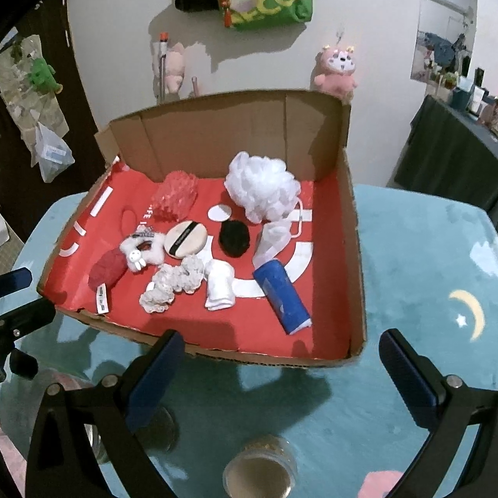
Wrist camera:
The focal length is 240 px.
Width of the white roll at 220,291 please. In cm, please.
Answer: about 2.5 cm
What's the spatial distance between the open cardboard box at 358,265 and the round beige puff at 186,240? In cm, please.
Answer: about 19.1 cm
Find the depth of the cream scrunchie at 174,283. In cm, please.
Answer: about 21.2 cm
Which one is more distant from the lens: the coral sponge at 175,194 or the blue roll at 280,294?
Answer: the coral sponge
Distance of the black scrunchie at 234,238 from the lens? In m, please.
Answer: about 0.244 m
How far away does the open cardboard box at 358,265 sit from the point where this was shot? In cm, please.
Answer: about 16.9 cm
